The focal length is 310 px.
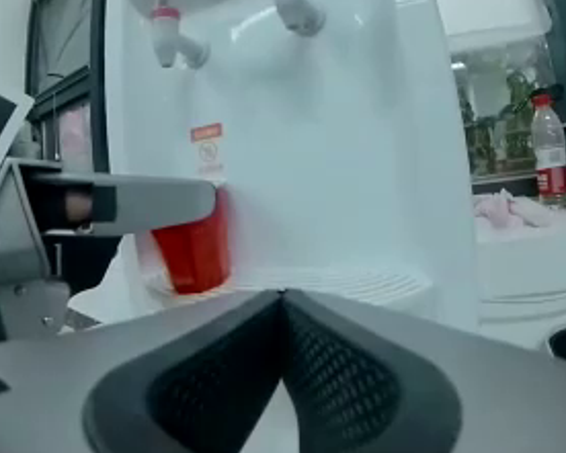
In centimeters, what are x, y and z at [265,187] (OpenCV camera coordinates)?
(-1.4, -3.1, 25.0)

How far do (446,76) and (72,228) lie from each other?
0.230 metres

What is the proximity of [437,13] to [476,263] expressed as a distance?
16.2 cm

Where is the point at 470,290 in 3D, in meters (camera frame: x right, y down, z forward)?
(0.118, 0.045, 0.185)

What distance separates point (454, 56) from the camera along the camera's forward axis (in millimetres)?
665

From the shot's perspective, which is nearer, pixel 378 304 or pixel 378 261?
pixel 378 304

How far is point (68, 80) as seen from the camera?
1308mm

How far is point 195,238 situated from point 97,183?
0.293 ft

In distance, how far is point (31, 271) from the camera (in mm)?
125

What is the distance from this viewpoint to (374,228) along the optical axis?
0.727 ft

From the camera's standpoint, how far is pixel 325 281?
22.4 cm

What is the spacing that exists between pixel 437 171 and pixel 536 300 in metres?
0.424

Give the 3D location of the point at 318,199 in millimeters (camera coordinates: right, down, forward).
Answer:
(27, -20, 234)

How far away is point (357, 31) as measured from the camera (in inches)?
7.65

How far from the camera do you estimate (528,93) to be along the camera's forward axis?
614 mm

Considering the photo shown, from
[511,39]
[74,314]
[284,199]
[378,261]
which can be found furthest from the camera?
[74,314]

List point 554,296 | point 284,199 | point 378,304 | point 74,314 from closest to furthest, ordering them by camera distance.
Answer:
point 378,304, point 284,199, point 554,296, point 74,314

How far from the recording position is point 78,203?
5.77 inches

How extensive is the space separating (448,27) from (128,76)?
2.582 ft

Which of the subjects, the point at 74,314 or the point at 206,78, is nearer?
the point at 206,78

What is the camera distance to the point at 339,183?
226 mm

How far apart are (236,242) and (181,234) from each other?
0.193 feet

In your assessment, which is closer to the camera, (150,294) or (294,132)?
(294,132)
